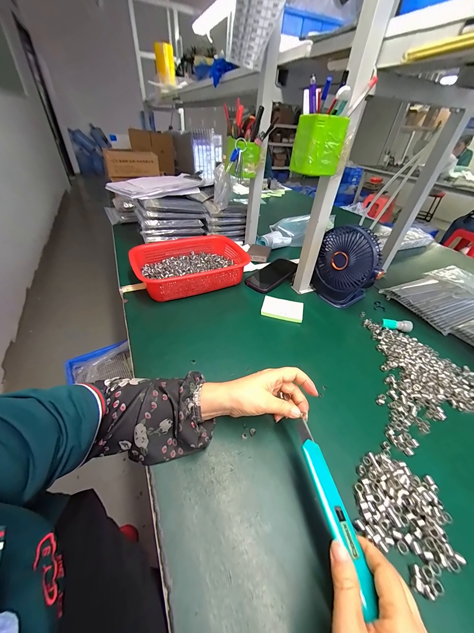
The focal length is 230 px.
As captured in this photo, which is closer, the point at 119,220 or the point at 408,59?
the point at 408,59

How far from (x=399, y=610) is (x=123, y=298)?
2.048ft

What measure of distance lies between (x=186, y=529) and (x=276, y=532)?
0.098 metres

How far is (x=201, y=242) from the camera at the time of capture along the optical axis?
0.703 m

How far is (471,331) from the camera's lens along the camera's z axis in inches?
20.93

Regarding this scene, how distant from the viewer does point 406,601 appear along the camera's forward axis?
0.552 ft

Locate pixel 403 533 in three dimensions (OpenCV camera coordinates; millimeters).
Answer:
(185, 241, 255)

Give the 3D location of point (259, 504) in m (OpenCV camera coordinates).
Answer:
(0.027, 0.222, 0.270)

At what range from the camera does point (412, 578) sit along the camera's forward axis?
23.1 cm

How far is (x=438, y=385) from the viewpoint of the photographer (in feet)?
1.347

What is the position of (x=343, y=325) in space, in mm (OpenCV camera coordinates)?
(251, 21, 538)

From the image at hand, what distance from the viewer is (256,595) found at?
218 millimetres

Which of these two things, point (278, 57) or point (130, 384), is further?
point (278, 57)

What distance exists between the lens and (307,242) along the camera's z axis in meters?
0.548

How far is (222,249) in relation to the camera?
2.361 ft

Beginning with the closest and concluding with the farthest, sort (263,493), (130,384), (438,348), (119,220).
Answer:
(263,493), (130,384), (438,348), (119,220)

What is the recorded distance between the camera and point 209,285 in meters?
0.579

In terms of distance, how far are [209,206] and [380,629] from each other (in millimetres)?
881

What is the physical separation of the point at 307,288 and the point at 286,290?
0.187 ft

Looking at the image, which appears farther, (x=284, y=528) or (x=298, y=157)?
(x=298, y=157)

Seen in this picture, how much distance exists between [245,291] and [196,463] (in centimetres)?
41.7

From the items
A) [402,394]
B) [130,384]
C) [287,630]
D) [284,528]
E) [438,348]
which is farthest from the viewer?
[438,348]

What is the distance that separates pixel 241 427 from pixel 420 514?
0.753 ft
